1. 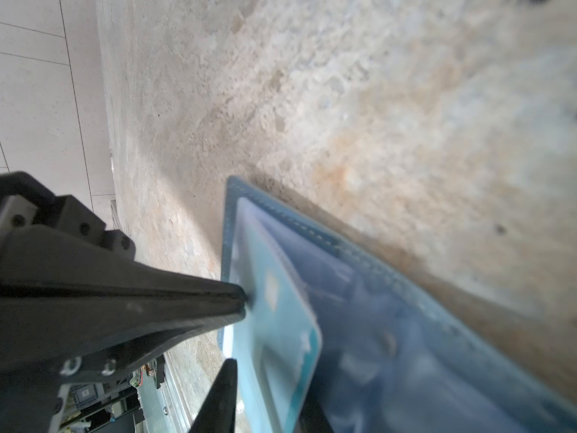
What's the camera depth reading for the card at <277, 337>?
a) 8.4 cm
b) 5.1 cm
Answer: a
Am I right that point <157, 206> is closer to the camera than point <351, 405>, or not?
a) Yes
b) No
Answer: b
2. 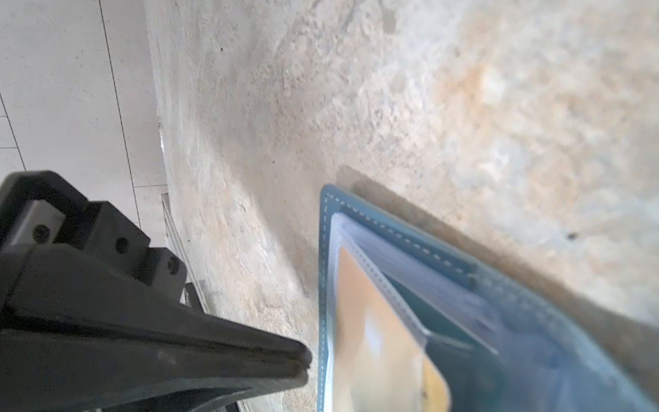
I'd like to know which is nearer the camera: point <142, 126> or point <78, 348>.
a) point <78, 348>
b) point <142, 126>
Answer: a
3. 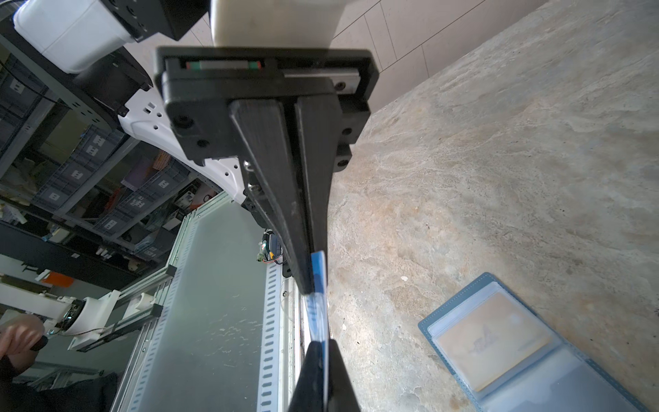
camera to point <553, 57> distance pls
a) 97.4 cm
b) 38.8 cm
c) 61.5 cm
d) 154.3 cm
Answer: b
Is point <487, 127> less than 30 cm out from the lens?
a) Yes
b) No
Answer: b
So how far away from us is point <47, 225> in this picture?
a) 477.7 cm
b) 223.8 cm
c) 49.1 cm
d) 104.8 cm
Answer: b
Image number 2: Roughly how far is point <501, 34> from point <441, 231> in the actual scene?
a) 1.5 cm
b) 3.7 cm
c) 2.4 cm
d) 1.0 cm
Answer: b
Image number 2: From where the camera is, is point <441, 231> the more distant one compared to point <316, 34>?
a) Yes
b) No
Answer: b
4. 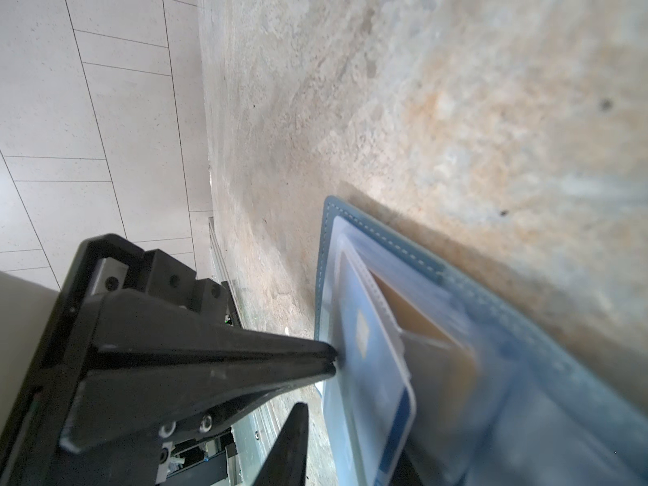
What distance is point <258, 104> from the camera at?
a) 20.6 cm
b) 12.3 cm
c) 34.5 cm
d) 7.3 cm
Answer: a
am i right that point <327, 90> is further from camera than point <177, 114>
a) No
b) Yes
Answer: a
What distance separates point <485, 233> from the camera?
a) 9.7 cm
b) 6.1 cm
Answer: b
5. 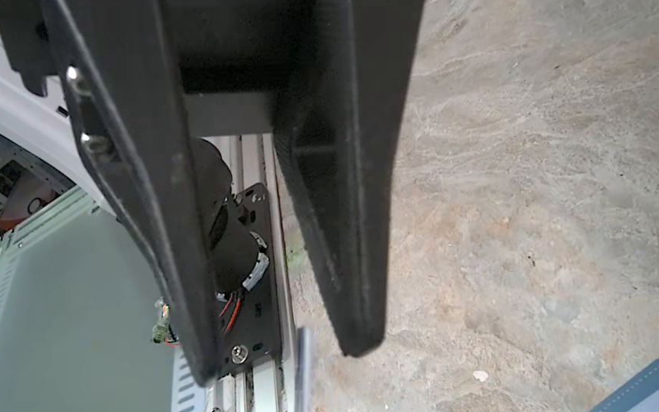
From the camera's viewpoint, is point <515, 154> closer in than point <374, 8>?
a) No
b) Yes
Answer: a
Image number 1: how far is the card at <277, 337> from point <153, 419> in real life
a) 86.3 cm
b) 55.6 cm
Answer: b
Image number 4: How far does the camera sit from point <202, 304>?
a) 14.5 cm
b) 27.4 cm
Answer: a
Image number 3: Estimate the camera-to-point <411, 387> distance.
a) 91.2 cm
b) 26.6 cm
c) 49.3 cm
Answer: b
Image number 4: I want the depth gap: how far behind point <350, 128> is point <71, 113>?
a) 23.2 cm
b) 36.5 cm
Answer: b
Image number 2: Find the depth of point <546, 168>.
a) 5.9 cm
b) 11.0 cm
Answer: a
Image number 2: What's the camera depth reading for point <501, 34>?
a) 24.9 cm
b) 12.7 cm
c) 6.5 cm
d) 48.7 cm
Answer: c
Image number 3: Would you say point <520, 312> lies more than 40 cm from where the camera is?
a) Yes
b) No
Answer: b
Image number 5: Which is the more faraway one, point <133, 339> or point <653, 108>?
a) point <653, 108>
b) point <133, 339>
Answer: b
